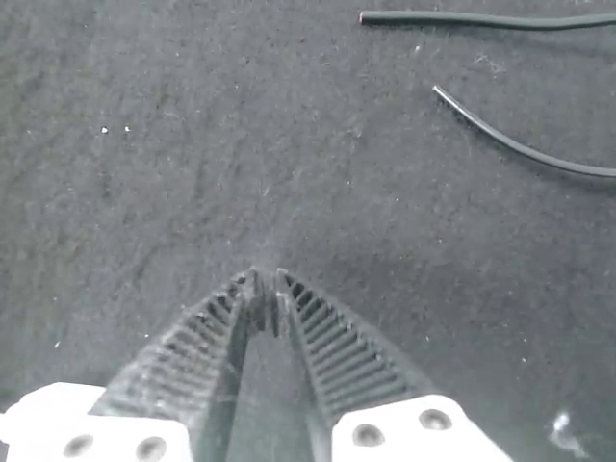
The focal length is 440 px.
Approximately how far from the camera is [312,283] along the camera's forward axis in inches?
6.07

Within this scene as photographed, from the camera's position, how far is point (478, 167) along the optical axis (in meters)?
0.157

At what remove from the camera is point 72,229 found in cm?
16.0

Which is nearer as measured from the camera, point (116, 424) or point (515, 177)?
point (116, 424)

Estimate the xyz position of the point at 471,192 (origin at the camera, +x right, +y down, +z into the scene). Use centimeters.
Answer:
(6.0, -1.1, 15.6)

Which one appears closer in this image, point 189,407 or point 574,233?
point 189,407

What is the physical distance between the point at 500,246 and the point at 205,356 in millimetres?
109

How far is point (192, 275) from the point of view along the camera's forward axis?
15.6 cm

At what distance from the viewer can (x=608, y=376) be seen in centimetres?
14.6

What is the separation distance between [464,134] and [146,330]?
13.3 cm

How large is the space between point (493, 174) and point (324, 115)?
6.4 centimetres

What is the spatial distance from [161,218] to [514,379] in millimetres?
134

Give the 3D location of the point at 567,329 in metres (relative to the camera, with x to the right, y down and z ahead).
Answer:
(0.089, 0.035, 0.149)

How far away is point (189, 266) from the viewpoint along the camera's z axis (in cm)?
15.7

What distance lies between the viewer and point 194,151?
16.2 centimetres

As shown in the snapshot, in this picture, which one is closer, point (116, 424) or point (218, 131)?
point (116, 424)

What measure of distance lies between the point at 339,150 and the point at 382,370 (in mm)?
90

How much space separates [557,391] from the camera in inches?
5.75

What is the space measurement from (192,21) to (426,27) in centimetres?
8.9

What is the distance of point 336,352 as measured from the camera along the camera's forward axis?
3.76 inches

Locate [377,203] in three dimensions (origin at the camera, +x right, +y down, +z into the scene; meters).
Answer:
(0.027, -0.008, 0.157)
